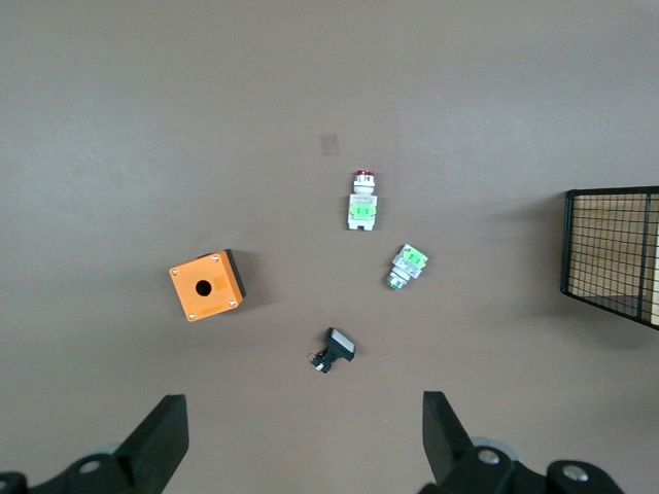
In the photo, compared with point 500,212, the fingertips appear lower.
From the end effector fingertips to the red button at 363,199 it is 42 cm.
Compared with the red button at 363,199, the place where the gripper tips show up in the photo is lower.
